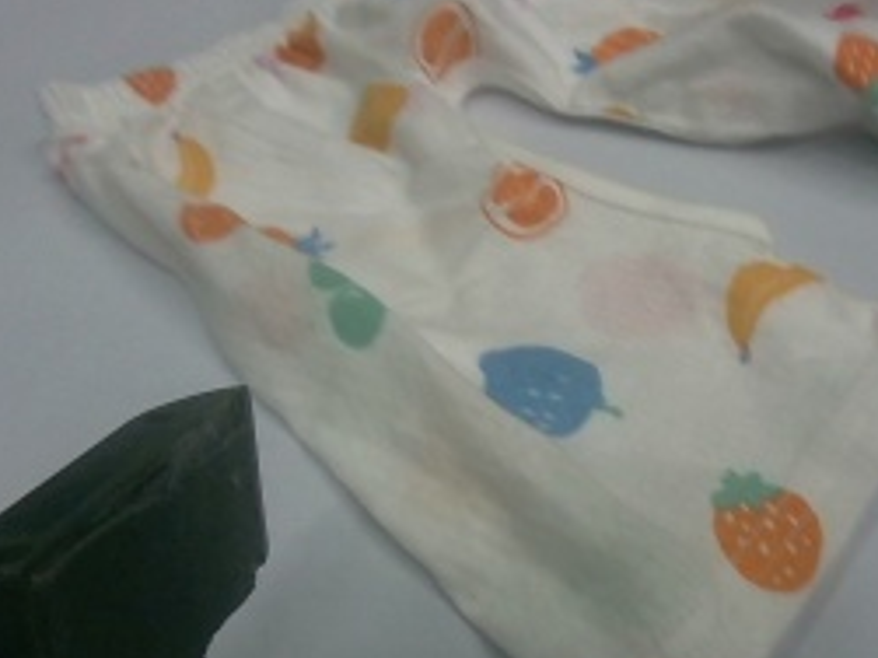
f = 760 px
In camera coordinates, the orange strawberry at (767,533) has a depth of 16.3cm.
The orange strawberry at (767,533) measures 2.4cm across.
